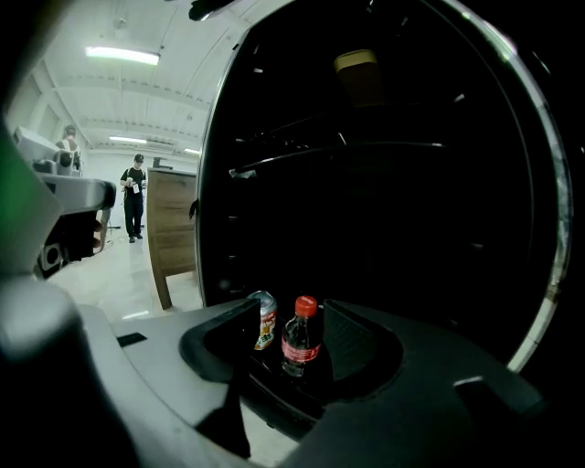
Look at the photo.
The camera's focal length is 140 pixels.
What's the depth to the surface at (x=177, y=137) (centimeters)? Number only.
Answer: 300
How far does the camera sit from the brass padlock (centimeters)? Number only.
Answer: not in view
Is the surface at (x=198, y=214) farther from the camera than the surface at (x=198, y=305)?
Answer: no
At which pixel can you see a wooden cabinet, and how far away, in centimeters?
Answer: (x=174, y=229), 60cm
